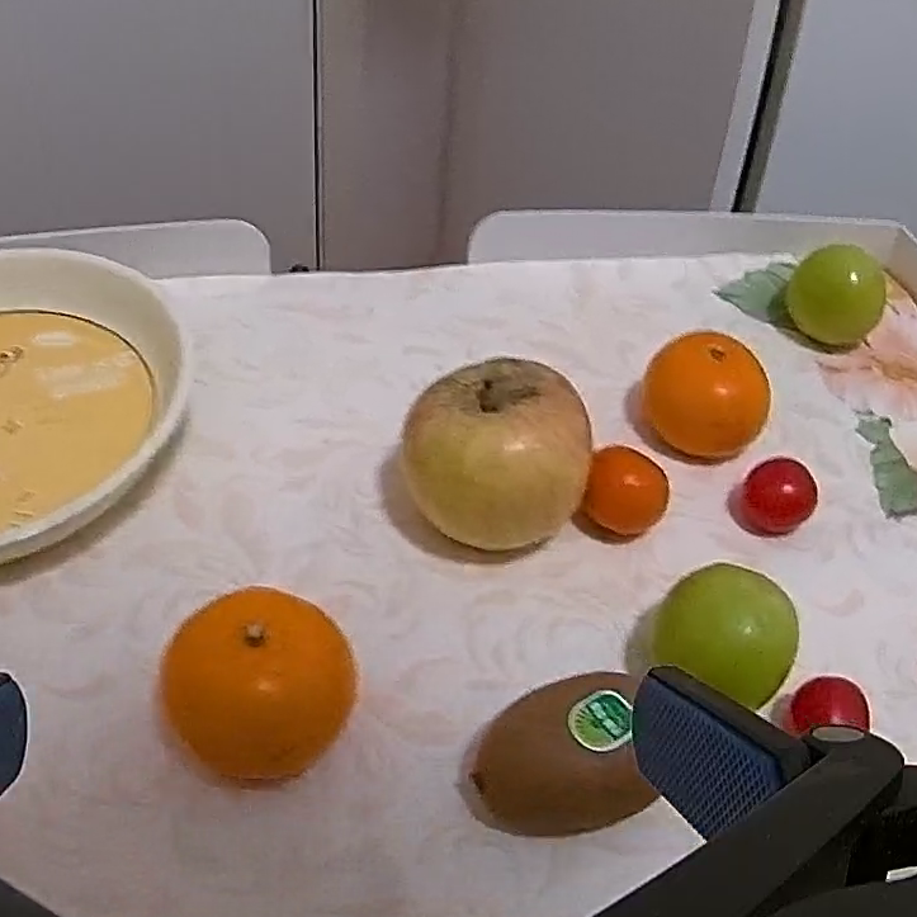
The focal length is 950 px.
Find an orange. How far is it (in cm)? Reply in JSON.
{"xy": [256, 680], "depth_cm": 26.6}
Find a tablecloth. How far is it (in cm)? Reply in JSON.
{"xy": [343, 398], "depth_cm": 41.7}
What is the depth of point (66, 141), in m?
1.286
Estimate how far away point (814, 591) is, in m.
0.339
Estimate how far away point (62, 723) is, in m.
0.302
